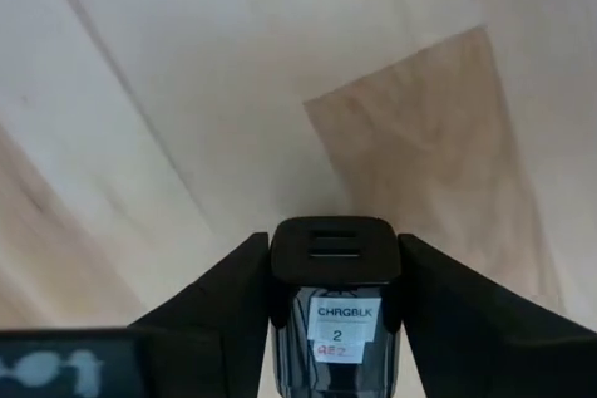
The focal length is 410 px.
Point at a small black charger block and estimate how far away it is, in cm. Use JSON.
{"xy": [335, 300], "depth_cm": 8.5}
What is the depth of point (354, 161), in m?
0.110
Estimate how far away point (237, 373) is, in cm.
7.4
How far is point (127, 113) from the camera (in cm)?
11.4
